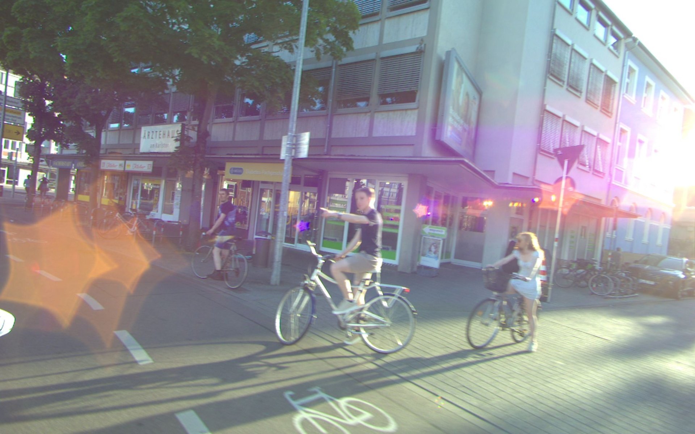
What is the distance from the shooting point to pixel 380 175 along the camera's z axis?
11966mm

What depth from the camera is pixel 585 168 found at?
59.5ft

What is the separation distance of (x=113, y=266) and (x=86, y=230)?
6721mm

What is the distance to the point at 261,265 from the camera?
7458 mm

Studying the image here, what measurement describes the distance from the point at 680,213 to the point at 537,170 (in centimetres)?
2671

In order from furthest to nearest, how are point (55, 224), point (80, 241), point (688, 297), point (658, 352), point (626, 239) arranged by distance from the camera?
point (626, 239) > point (688, 297) > point (55, 224) > point (80, 241) > point (658, 352)

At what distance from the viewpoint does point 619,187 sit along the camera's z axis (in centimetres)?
1989

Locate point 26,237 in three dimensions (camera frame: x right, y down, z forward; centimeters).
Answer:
(-959, 31, 1061)

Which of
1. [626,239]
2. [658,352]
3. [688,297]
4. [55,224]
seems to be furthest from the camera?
[626,239]

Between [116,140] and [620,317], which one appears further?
[116,140]

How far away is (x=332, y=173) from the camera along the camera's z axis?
13121 mm

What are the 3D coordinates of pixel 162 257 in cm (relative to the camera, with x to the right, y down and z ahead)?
(-501, 80, 960)

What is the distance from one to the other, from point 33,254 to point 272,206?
7796 millimetres

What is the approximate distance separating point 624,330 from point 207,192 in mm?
16405

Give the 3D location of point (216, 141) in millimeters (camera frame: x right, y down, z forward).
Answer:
(-6245, -3865, 16854)

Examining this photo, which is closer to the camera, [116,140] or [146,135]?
[146,135]

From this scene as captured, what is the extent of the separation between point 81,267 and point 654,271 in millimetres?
19470

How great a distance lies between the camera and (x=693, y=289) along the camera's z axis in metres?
15.7

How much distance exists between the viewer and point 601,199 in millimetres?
18870

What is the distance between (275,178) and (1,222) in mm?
10626

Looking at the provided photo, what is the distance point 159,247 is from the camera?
11.3 m

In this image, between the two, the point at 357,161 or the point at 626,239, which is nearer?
the point at 357,161

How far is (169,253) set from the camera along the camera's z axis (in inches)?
402
